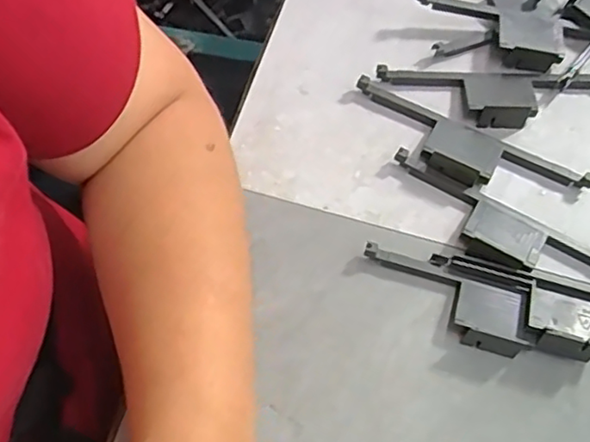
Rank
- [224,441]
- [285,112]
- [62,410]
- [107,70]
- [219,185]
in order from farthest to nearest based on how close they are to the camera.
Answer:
[285,112] > [62,410] > [219,185] > [107,70] > [224,441]

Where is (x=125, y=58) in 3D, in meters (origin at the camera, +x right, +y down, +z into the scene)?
(-0.066, -0.063, 0.246)

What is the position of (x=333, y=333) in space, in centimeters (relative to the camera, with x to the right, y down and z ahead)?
(1.9, 5.6, 30.5)

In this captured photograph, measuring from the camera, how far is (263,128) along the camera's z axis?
355 millimetres

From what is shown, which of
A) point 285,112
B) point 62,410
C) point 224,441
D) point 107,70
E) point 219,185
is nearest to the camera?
point 224,441

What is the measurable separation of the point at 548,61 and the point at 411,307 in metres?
0.178

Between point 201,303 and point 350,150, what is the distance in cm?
15.2

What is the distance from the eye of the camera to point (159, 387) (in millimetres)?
213

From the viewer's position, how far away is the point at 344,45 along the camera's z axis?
15.28 inches

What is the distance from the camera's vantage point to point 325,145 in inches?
13.85

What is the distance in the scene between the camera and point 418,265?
12.53 inches

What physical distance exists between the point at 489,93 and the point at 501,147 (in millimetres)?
33

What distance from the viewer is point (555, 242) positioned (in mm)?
325

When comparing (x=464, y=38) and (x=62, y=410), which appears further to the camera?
(x=464, y=38)

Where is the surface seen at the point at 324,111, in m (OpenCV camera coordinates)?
(0.017, -0.063, 0.363)

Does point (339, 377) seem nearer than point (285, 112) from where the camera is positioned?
Yes

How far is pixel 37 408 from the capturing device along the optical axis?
0.925ft

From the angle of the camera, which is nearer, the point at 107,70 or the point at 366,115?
the point at 107,70

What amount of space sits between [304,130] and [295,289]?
9.5cm

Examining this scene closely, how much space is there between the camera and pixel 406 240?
328 mm

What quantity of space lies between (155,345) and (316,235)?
5.04 inches

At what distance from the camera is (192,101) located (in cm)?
28.2

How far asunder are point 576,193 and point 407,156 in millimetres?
96
